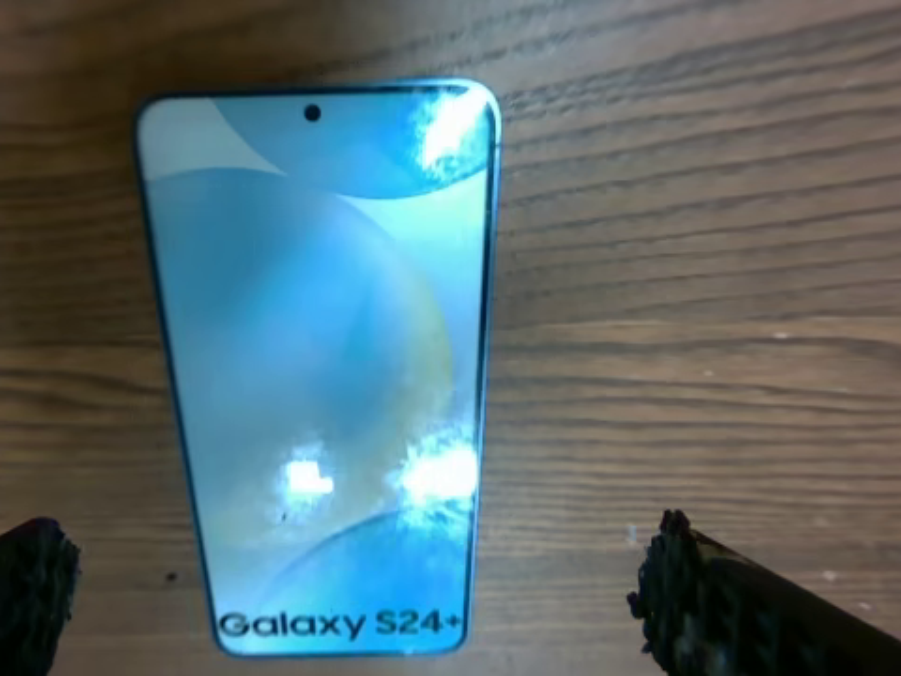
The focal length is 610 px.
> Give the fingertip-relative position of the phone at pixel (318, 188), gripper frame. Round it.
Left 1 centimetre, then up 4 centimetres, then forward 6 centimetres
